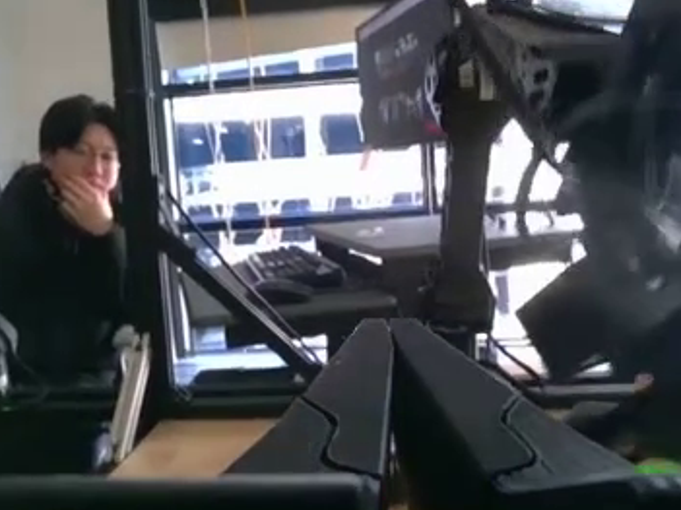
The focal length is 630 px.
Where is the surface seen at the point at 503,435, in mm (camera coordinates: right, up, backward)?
(17, -19, -66)

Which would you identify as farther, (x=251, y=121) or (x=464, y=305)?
(x=251, y=121)

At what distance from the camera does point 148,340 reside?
76.2 centimetres

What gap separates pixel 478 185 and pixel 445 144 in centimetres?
5.0

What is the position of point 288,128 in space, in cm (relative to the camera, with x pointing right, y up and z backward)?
(-29.9, 72.0, -355.8)

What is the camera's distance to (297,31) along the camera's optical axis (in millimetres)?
3465

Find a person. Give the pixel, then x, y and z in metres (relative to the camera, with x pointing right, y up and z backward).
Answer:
[63, 274], at (-0.669, -0.046, -1.506)

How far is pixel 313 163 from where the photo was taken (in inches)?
140.26

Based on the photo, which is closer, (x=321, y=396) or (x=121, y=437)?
(x=321, y=396)

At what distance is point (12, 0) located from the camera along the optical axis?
10.284 feet

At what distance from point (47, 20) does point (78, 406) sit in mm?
2991

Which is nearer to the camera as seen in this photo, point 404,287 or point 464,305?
point 464,305

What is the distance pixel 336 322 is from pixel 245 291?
342 millimetres

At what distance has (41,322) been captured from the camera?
1477 millimetres

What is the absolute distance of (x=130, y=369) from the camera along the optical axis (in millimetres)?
738

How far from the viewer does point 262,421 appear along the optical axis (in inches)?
29.63

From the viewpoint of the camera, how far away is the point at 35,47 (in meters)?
3.169

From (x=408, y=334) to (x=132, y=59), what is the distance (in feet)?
2.331
